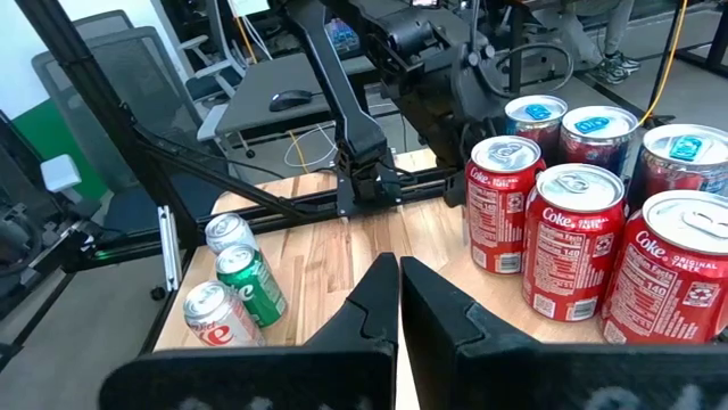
How far away does the point at x=581, y=155 sit from the point where this was shot? No need to be exact. -> It's 11 inches away.
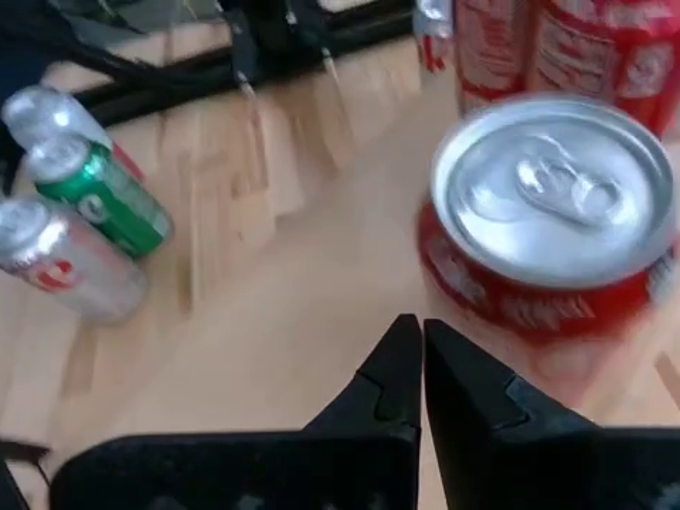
How far away does the point at x=146, y=282 sit from the point where this was shot? No need to be exact. -> It's 18 inches away.
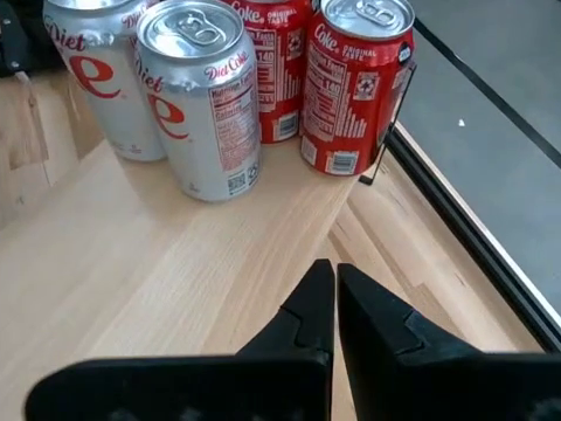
How far away does the point at x=369, y=309 sit from the point where this was shot? No need to be exact. -> It's 3 inches away.
